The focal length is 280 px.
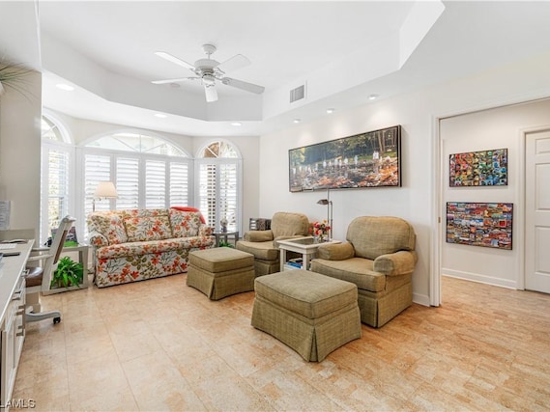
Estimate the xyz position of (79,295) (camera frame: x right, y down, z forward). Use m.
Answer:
(-2.37, 1.09, 3.51)

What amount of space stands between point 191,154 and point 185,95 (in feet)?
5.41

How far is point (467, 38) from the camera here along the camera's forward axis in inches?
86.5

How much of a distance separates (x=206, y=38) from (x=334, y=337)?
9.94 ft

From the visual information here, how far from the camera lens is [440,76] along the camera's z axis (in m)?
2.89

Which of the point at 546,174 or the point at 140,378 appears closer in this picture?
the point at 140,378

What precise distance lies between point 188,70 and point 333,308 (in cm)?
330

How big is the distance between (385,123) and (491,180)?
1779 millimetres

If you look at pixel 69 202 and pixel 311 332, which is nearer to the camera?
pixel 311 332

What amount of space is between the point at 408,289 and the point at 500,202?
2.05 m

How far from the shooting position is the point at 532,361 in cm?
204

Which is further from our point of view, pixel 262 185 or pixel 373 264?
pixel 262 185

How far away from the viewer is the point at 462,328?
257 centimetres

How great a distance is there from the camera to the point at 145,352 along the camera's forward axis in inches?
86.9

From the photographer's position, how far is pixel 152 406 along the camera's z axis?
1644 mm

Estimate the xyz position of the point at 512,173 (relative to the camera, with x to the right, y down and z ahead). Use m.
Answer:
(3.17, -0.44, 3.73)

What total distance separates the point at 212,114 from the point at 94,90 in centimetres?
168

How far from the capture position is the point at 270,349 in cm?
224

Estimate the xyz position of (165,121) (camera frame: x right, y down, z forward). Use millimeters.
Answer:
(-1806, -1408, 4759)

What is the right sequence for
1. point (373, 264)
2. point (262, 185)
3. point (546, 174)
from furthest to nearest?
point (262, 185) > point (546, 174) > point (373, 264)

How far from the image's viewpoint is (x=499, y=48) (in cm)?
235

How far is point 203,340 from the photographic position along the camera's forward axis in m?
2.39

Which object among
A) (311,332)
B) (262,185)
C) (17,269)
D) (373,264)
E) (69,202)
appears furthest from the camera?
(262,185)
